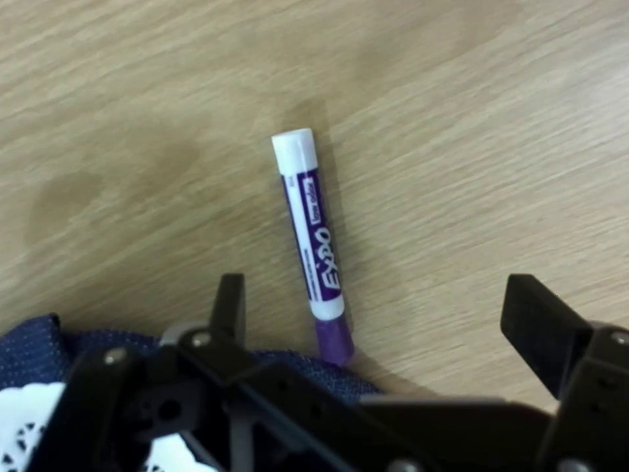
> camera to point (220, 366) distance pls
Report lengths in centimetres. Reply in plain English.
In this image, the depth of point (220, 366) is roughly 10.3cm.
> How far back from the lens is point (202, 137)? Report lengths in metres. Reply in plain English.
Point (202, 137) has a depth from the camera of 0.231m.
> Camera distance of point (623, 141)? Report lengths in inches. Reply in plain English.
From the lens, point (623, 141) is about 9.1in away.
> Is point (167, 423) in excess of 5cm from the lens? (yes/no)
yes
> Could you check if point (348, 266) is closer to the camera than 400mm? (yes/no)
yes
